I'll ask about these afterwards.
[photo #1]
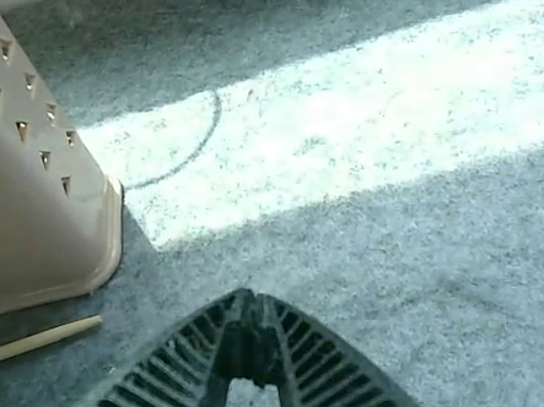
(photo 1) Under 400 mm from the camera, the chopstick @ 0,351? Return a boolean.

true

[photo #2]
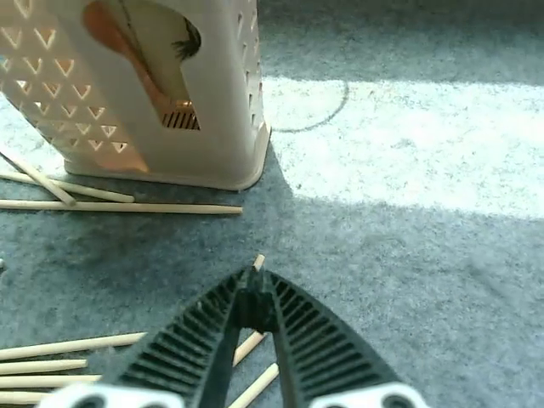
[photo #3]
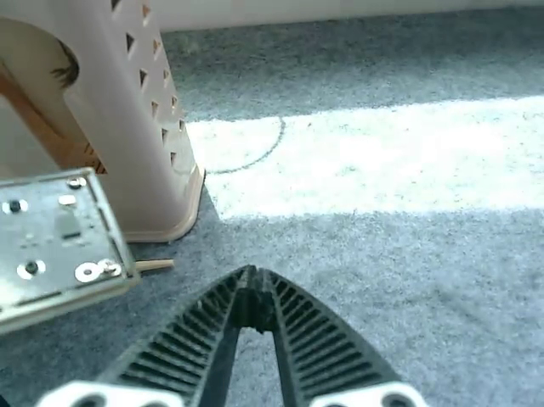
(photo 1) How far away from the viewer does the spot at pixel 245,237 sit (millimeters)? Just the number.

250

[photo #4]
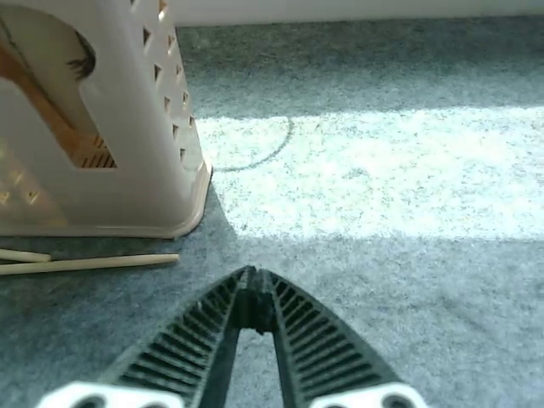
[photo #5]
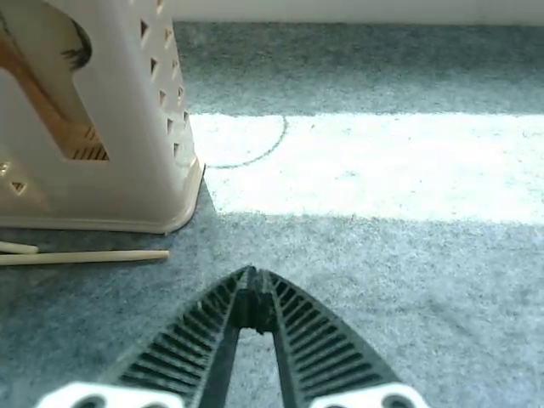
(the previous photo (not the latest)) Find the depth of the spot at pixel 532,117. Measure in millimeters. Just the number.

290

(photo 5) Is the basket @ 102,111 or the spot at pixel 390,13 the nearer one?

basket @ 102,111

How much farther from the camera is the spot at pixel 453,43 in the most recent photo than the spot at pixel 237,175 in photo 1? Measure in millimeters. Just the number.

99

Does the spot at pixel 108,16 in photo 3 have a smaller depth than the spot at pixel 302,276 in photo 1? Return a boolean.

true

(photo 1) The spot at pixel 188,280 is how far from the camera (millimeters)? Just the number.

242

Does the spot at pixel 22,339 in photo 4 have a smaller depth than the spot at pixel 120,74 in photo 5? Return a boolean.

false

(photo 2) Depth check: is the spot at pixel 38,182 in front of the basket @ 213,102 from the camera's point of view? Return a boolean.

false

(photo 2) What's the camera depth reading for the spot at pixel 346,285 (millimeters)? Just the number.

224

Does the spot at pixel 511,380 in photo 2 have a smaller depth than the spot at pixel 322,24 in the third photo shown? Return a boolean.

true

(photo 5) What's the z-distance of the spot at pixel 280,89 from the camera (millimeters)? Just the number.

318

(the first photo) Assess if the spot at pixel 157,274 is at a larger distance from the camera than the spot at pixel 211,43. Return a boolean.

false

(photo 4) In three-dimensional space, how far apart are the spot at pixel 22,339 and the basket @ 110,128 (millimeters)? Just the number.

116

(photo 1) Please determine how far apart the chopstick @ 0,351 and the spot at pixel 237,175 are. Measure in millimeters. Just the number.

127

